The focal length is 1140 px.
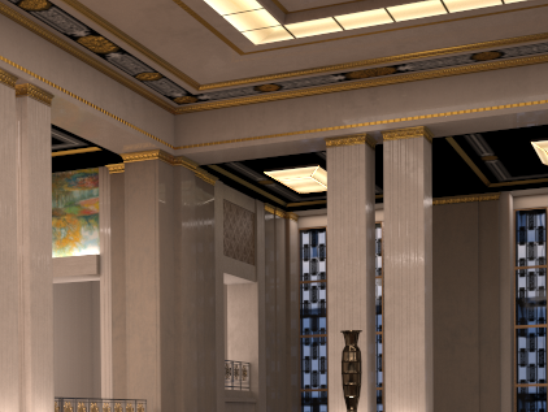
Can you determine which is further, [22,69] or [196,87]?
[196,87]

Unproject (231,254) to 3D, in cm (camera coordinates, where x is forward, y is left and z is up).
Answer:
(2531, 91, -103)

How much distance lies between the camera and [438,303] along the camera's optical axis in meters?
27.1

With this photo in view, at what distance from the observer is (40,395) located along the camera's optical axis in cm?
1686

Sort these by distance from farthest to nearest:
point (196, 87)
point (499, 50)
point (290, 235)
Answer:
point (290, 235) > point (196, 87) > point (499, 50)

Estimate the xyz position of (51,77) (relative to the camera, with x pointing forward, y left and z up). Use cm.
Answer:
(1793, 341, 196)

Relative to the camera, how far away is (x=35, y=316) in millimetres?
16981

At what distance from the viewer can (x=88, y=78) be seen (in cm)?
1916

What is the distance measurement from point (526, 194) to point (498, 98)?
7412 mm

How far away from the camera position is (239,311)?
87.3 ft

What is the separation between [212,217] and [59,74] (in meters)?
6.71

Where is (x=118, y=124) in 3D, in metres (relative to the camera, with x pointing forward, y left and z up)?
(20.07, 2.66, 1.40)

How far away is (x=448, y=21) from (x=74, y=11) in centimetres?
570

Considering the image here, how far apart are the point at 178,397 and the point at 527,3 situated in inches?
356

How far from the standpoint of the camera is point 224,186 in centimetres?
2510

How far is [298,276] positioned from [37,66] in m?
12.7

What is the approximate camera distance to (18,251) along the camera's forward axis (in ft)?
56.0

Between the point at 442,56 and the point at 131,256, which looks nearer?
the point at 442,56

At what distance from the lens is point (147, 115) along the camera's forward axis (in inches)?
836

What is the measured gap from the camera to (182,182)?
73.4 feet

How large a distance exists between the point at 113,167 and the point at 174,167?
1296 mm

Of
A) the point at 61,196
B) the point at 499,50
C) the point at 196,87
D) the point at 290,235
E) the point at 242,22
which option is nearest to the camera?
the point at 242,22

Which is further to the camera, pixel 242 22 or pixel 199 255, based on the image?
pixel 199 255
